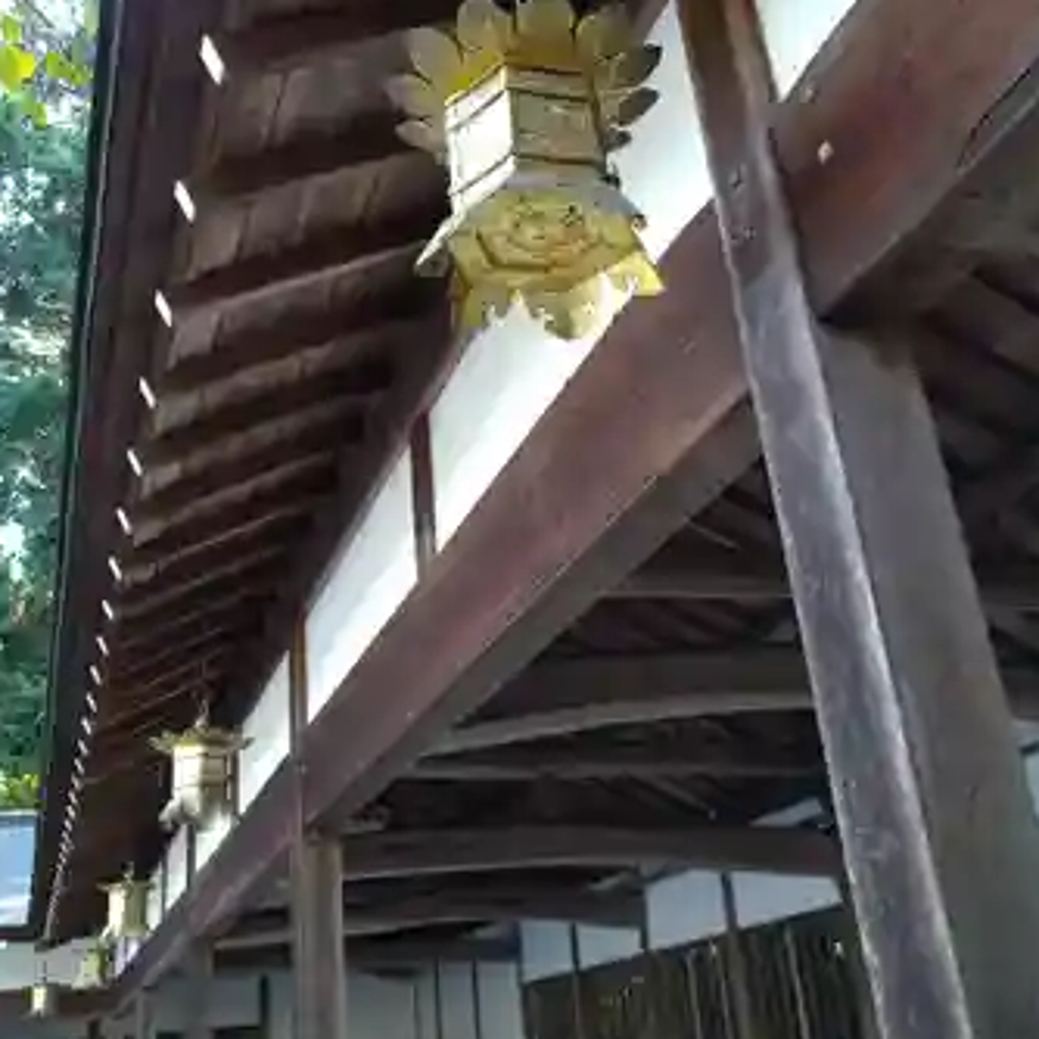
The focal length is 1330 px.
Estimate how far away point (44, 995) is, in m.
11.094
